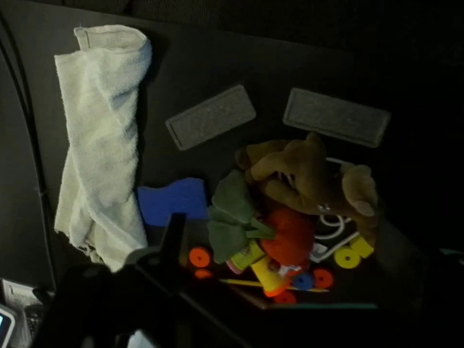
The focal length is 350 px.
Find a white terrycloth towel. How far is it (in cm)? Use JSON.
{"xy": [101, 71], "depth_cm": 49.0}
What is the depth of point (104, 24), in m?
0.50
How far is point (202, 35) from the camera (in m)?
0.47
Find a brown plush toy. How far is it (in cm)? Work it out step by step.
Position in the image: (320, 192)
Edges: (248, 145), (378, 205)
Apparent size = sqrt((378 - 248)^2 + (205 - 145)^2) = 143 px
Physical size ≈ 18.5 cm
Depth = focal length * physical size / apparent size = 350 * 18.5 / 143 = 45.3 cm
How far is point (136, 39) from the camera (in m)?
0.48
